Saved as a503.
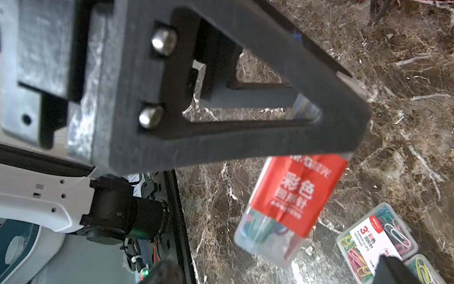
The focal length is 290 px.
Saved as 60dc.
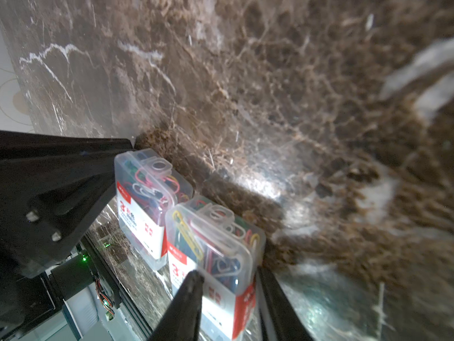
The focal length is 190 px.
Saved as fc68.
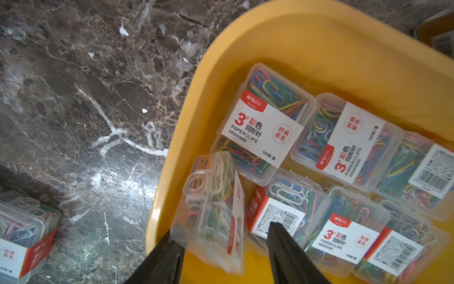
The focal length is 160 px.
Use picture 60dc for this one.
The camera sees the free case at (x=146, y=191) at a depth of 11.2 centimetres.
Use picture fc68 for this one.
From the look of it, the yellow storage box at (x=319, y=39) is 7.6 centimetres from the camera.
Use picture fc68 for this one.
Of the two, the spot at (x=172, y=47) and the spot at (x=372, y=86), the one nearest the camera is the spot at (x=372, y=86).
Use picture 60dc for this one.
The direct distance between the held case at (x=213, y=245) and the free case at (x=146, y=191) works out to 5.2 centimetres.
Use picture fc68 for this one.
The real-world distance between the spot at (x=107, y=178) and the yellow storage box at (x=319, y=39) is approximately 18.4 centimetres.
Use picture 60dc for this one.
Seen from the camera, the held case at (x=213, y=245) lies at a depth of 8.7 centimetres.
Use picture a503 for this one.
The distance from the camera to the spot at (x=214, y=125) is 9.5 centimetres.
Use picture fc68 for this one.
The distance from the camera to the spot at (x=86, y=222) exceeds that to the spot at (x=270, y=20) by 8.7 centimetres.
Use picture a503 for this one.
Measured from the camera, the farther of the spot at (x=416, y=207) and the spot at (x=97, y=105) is the spot at (x=416, y=207).
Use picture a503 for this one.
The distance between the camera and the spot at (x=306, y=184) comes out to 10.0 centimetres.
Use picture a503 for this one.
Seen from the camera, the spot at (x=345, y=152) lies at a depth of 8.8 centimetres.
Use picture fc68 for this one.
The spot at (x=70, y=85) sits 12.9 centimetres from the camera.
